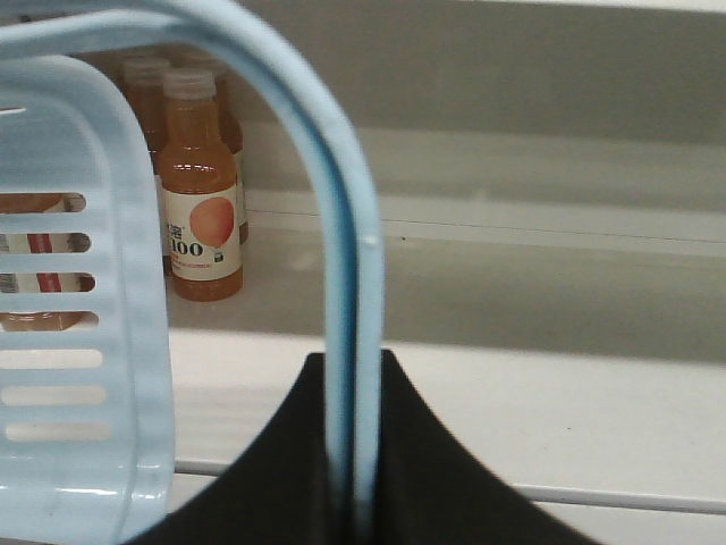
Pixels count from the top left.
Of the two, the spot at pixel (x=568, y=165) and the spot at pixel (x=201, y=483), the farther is the spot at pixel (x=568, y=165).
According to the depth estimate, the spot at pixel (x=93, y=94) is 7.4 in from the camera.
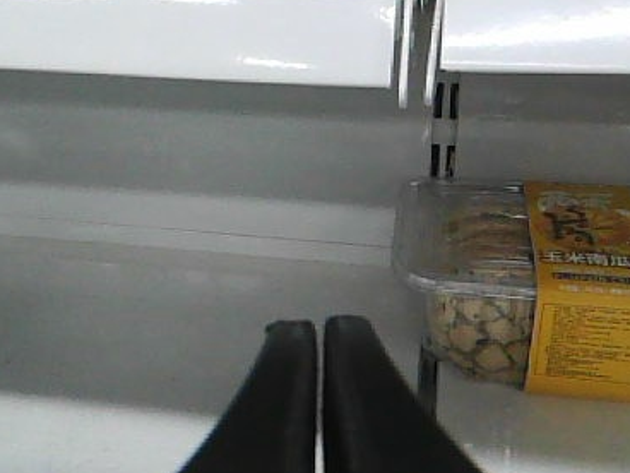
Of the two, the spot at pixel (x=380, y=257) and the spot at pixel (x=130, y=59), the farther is the spot at pixel (x=380, y=257).
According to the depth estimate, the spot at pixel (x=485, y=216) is 22.6 in from the camera.
